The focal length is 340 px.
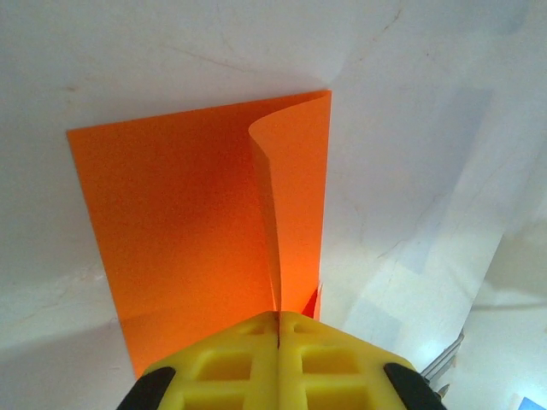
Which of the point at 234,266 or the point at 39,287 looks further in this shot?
the point at 234,266

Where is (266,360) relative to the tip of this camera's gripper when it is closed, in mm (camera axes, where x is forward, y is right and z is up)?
(-28, -3, 4)

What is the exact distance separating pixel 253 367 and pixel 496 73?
318 millimetres

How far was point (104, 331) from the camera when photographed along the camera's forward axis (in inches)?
4.18

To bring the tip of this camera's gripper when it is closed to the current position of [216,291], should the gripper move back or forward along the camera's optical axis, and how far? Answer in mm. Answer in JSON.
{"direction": "forward", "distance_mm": 39}

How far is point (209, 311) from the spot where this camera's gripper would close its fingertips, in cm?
4.9

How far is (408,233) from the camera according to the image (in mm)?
263

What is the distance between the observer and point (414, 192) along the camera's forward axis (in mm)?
242

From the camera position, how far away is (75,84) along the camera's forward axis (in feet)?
0.256

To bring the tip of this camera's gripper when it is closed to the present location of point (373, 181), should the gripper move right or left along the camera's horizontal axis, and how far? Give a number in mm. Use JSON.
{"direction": "right", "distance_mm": 55}

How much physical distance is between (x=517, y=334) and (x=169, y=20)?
0.788 m

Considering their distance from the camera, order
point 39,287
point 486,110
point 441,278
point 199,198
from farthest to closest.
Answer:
point 441,278 → point 486,110 → point 199,198 → point 39,287

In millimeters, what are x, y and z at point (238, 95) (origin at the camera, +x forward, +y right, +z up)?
(110, -12, 36)

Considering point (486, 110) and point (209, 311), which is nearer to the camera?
point (209, 311)

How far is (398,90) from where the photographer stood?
0.178 metres

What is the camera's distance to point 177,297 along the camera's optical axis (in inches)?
4.72

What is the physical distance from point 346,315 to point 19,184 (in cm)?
20.7

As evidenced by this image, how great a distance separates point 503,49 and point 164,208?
0.304 meters

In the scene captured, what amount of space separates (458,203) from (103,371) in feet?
1.084

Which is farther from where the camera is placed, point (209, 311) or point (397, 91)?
point (397, 91)

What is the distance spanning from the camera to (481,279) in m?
0.590

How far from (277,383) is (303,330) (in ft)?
0.075

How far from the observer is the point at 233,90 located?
0.108 meters

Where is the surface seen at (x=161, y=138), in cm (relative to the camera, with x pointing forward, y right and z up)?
(9.7, -3.2, 1.9)

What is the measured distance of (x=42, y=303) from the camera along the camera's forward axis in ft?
0.294

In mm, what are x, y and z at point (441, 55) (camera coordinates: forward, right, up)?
(199, 100, 89)

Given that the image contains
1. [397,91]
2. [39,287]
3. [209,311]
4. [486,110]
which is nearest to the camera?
[39,287]
